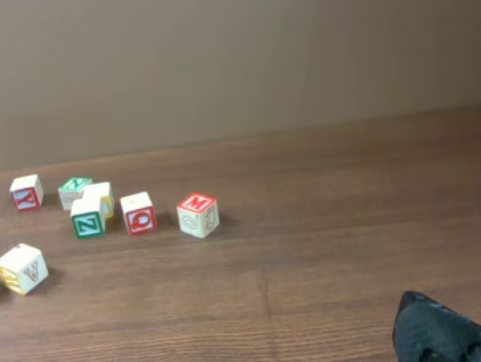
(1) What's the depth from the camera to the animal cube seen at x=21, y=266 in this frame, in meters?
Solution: roughly 0.381m
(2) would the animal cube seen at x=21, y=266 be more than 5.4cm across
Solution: no
